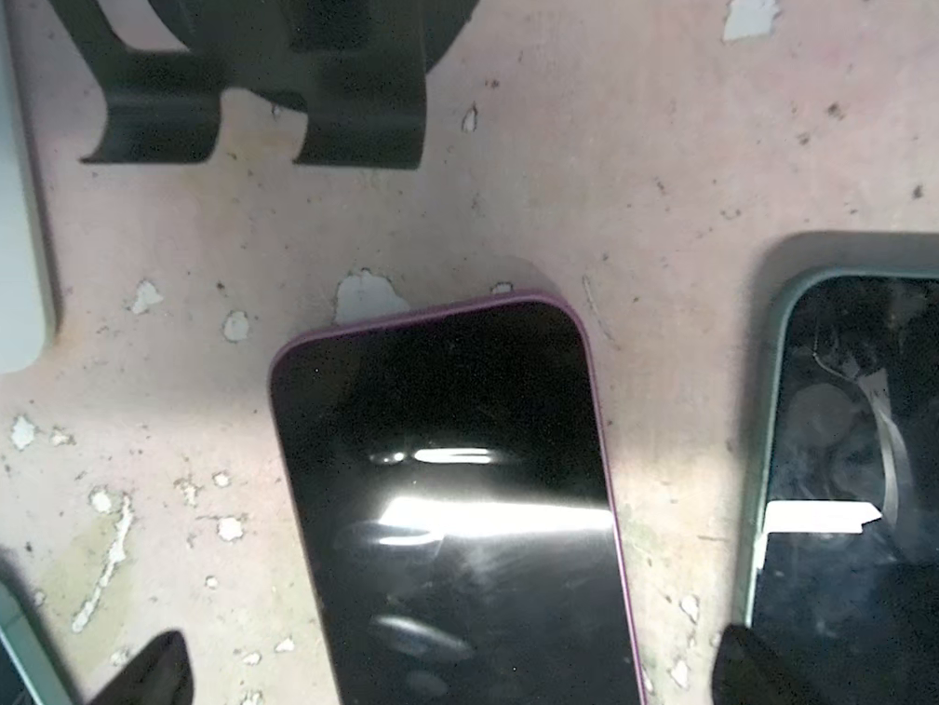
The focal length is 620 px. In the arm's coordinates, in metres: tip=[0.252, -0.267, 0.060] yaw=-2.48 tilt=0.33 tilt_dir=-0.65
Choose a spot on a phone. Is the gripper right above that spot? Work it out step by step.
Phone: pixel (458, 535)
Spot straight below the gripper: (459, 494)
Offset right in the image ≈ 0.000 m
Offset up in the image ≈ -0.010 m
Image right, in the arm's axes = (cos(yaw), sin(yaw)) = (cos(-2.48), sin(-2.48)) = (-0.789, -0.614)
Image up, in the arm's axes = (-sin(yaw), cos(yaw)) = (0.614, -0.789)
Move = offset right * image right + offset up * image up = 0.000 * (-0.789, -0.614) + (-0.010) * (0.614, -0.789) = (-0.006, 0.008) m
Target = tip + move = (0.252, -0.267) + (-0.006, 0.008) = (0.246, -0.259) m
Length of the move = sqrt((-0.006)^2 + 0.008^2) = 0.010 m
Lined up (within 0.02 m)? 0.010 < 0.02, so yes
